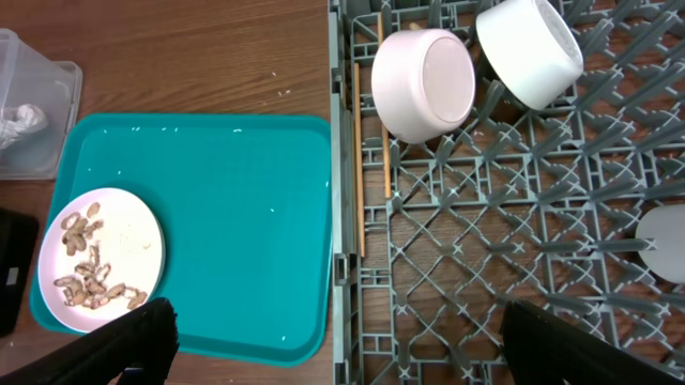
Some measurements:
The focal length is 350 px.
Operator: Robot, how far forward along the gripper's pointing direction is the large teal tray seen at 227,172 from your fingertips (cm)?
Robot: Close to 36.2 centimetres.
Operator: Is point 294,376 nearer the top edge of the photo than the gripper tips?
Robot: No.
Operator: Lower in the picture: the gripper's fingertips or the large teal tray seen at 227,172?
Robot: The gripper's fingertips are lower in the picture.
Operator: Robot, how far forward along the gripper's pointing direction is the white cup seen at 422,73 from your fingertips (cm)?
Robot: Close to 25.7 centimetres.
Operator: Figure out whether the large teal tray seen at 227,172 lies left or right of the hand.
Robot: It's left for the large teal tray seen at 227,172.
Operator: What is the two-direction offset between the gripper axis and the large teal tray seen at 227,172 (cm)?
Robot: In gripper coordinates, pointing the fingers straight at the large teal tray seen at 227,172 calls for a shift of 15.3 centimetres left and 10.0 centimetres down.
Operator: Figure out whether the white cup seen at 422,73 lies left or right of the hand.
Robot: Right, judging by the image.
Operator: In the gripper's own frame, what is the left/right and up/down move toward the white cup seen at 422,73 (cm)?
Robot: The sideways and vertical offset from the gripper's axis to the white cup seen at 422,73 is 7.3 centimetres right and 3.8 centimetres up.
